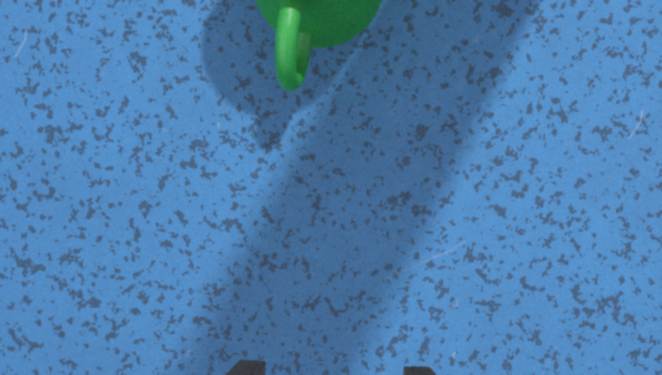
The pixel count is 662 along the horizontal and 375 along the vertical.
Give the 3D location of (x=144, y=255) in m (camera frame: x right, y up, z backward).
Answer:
(-0.121, -0.045, -0.308)

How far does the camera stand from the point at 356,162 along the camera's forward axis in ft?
0.99

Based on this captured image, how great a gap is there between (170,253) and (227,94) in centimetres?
10.9

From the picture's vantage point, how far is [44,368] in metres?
0.31

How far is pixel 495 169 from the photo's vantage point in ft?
0.98

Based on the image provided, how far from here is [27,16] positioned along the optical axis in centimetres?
30.5

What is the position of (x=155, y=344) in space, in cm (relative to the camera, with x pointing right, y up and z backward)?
(-11.5, -10.3, -31.0)

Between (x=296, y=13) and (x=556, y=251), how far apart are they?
0.22 m

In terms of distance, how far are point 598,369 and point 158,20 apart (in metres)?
0.36

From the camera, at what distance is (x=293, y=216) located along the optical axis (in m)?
0.30

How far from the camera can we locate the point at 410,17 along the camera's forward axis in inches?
11.68

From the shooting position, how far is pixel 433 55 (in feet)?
0.97

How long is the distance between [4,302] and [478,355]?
1.027ft

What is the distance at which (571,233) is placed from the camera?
298mm

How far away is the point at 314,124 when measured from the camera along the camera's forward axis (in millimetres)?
301

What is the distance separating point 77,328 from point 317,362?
0.16m

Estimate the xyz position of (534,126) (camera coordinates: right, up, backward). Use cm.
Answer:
(12.8, 3.8, -29.7)

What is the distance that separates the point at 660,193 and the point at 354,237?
194mm
